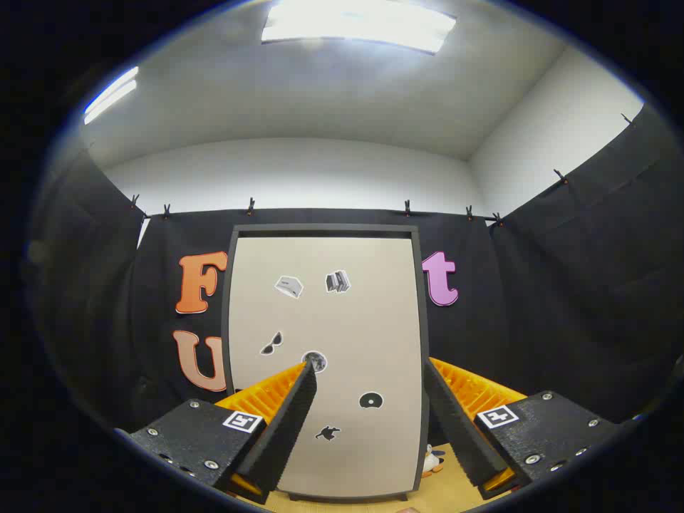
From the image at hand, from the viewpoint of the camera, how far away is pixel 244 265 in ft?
1.454

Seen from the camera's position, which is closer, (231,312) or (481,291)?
(231,312)

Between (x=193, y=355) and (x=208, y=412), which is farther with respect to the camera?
(x=193, y=355)

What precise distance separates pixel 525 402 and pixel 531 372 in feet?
3.627

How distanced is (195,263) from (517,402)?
1102 millimetres

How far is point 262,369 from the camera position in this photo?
36.8 cm

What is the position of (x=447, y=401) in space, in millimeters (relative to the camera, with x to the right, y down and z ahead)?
(50, 83, 85)

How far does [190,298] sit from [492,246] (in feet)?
4.941

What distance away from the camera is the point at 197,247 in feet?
3.030

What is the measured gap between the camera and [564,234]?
25.67 inches

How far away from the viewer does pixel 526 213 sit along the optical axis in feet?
2.879

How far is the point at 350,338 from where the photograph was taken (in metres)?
0.390

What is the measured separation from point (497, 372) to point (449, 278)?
1.956 ft

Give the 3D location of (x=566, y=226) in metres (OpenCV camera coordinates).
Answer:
(0.944, -0.164, 0.645)

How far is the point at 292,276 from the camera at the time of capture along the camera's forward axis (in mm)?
433

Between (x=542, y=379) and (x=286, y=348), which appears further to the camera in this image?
(x=542, y=379)

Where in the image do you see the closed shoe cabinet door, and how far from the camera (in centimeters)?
(328,355), 37.7 centimeters

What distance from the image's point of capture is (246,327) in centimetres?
39.9
